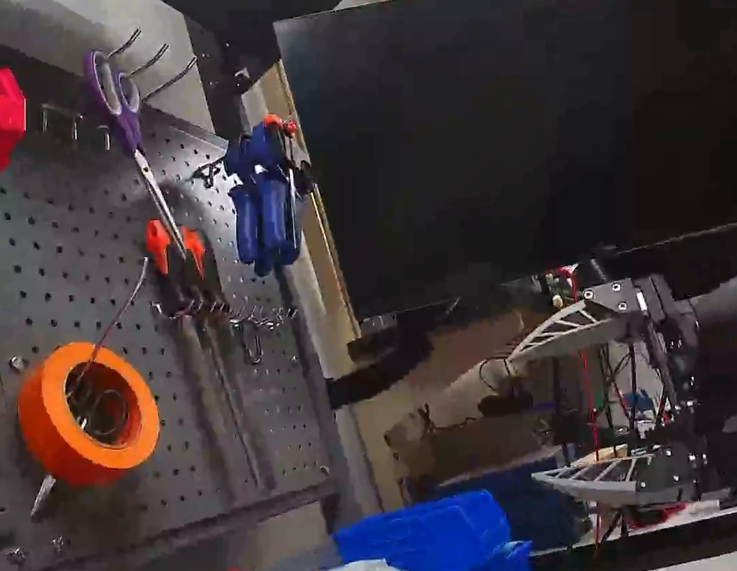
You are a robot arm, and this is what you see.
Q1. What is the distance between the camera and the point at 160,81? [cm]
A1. about 108.3 centimetres

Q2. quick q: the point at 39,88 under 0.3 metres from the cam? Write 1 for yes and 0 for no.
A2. 0

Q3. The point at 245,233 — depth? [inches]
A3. about 31.3 inches

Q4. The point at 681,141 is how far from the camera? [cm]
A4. about 79.5 centimetres

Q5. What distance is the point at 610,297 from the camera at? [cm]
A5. about 42.2 centimetres

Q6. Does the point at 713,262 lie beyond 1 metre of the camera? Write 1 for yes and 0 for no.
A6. 1

